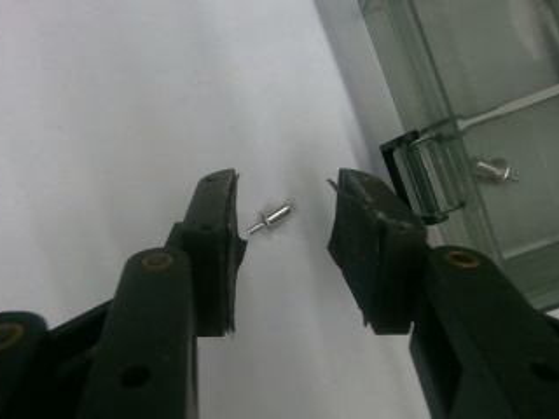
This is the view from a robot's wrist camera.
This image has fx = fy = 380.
Report the depth value at pixel (430, 311). I need it in cm. Digits only.
Answer: 7.1
How far is pixel (430, 311) from pixel (95, 149)? I need it in cm. Digits only.
Answer: 12.6
Distance of pixel (264, 185) from the lens? I need it in cm. Digits only.
Answer: 13.8
At what distance from the camera does pixel (558, 53) appear? I need it in cm. Digits only.
Answer: 12.9
